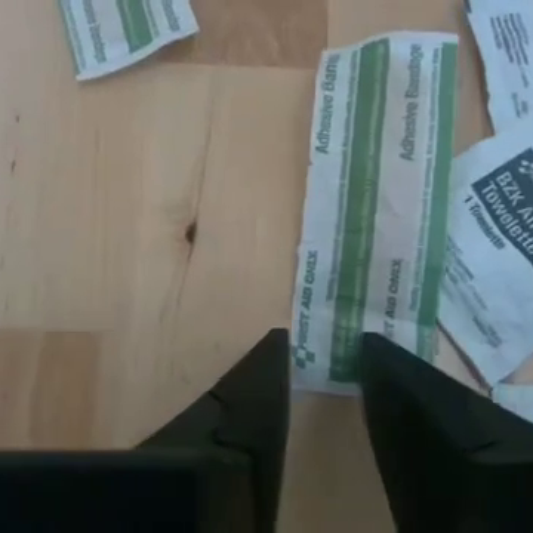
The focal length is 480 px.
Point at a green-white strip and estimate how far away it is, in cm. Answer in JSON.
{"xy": [373, 54], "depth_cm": 11.7}
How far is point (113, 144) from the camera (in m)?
0.111
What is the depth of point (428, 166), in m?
0.111
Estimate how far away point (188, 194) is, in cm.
10.7
